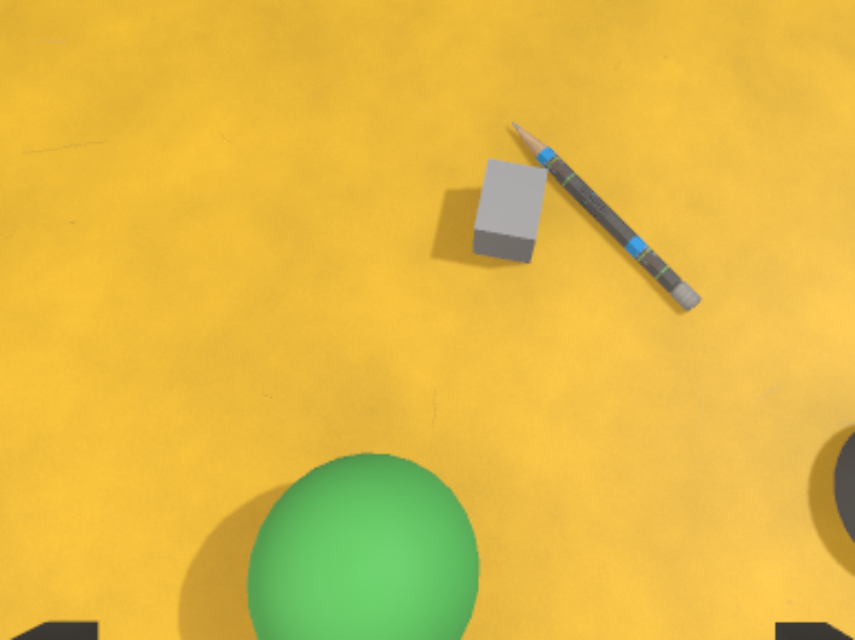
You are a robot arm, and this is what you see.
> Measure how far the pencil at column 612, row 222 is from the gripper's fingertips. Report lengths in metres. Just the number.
0.212
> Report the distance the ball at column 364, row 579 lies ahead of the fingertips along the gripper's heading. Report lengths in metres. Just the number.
0.091
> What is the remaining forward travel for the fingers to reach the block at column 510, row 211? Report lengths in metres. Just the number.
0.177
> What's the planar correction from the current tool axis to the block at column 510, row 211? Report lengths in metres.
right 0.012 / up 0.059
